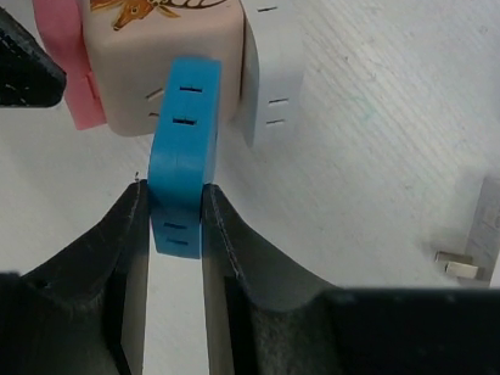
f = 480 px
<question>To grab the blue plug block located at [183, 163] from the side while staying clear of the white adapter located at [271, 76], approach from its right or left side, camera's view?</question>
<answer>Left</answer>
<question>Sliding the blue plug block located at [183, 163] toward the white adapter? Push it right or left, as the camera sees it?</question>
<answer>Right</answer>
